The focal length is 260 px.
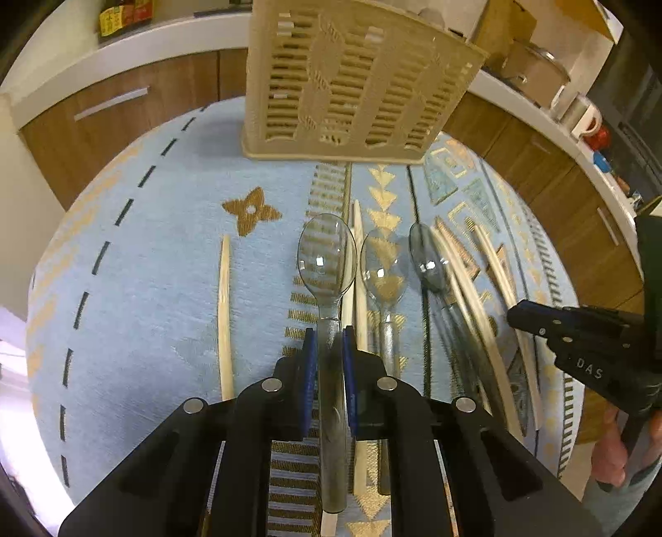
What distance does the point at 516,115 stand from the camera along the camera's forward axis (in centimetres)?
36.7

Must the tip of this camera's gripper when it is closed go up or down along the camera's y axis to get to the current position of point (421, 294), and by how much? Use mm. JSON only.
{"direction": "up", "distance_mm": 20}

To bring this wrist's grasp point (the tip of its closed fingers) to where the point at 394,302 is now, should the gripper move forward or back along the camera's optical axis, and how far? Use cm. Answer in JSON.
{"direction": "forward", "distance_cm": 3.1}

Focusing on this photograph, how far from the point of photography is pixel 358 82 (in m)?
0.145

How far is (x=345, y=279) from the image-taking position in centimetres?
14.2

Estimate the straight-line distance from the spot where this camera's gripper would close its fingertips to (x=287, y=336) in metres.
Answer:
0.024

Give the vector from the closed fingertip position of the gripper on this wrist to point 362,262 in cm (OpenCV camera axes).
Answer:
(2.2, -4.2, 4.0)

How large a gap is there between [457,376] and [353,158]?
19.8cm

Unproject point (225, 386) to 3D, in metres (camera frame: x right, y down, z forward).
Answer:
(-0.055, 0.059, 0.116)

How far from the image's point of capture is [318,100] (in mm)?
156

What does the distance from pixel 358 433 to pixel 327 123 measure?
202 millimetres

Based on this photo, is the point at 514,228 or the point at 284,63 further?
the point at 514,228

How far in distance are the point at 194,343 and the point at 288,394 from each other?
7.8 cm

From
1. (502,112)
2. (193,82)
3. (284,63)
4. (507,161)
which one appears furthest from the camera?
(507,161)

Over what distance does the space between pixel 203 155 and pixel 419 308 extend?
0.214 m

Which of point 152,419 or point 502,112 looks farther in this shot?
point 502,112

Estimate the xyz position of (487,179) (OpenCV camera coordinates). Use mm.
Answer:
(211, -128, 278)

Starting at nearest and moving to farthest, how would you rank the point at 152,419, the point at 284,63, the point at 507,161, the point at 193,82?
the point at 152,419
the point at 284,63
the point at 193,82
the point at 507,161

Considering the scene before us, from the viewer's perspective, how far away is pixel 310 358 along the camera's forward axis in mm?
95

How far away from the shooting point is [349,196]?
19.6cm

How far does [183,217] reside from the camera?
0.155 metres

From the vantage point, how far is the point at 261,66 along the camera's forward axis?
122 millimetres

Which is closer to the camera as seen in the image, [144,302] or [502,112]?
[144,302]

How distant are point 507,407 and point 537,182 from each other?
87.5 cm

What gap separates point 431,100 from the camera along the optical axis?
16.8 centimetres

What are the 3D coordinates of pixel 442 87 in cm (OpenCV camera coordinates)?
(9.4, -15.6, 15.5)

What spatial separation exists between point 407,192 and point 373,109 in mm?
81
